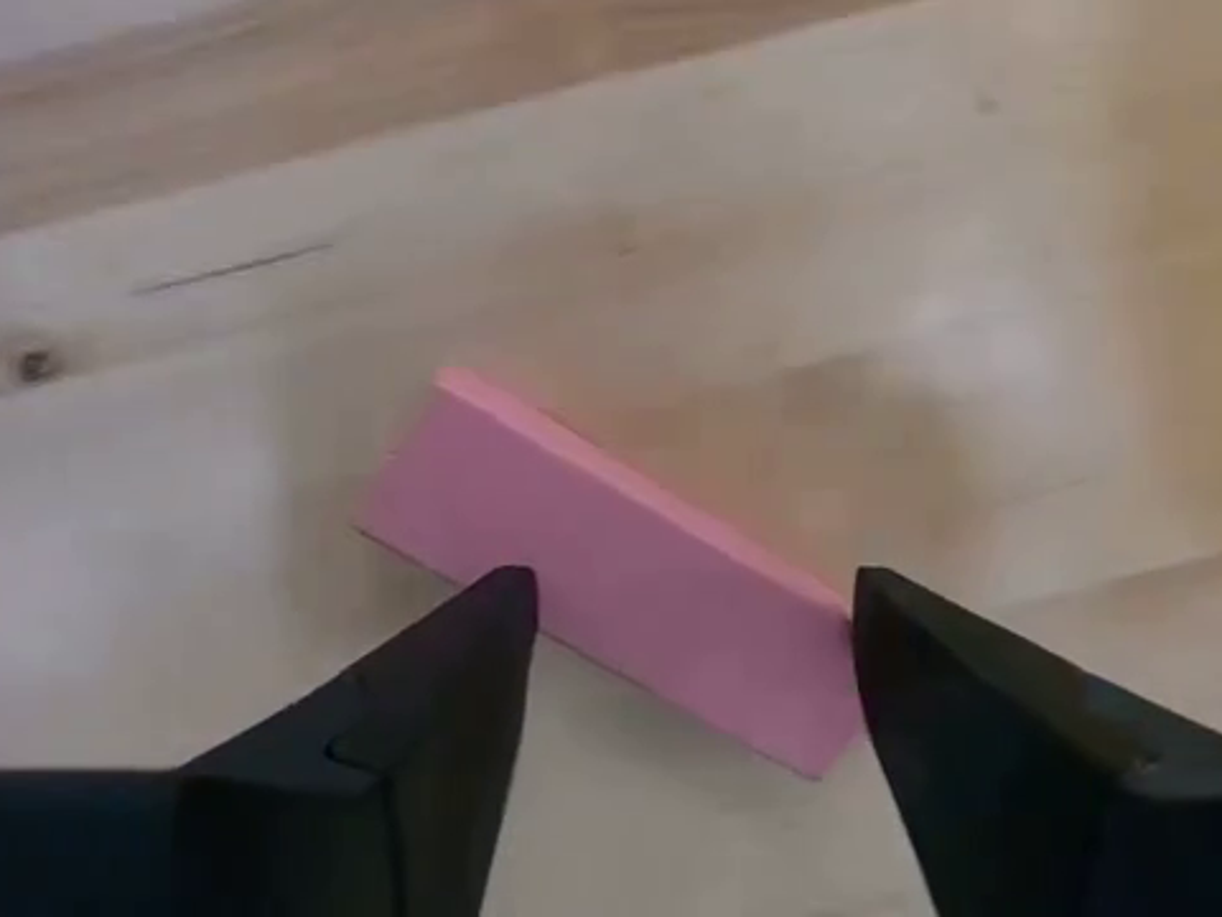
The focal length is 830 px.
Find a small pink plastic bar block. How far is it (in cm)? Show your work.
Position in the image: (665, 597)
Opposite edges: (588, 656), (679, 500)
Size in pixels = sqrt((679 - 588)^2 + (656 - 500)^2) = 181 px
Actual size ≈ 2.5 cm
Depth = focal length * actual size / size in pixels = 830 * 2.5 / 181 = 11.5 cm
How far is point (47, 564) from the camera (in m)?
0.122
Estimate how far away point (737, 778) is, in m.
0.132
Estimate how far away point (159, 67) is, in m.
0.108
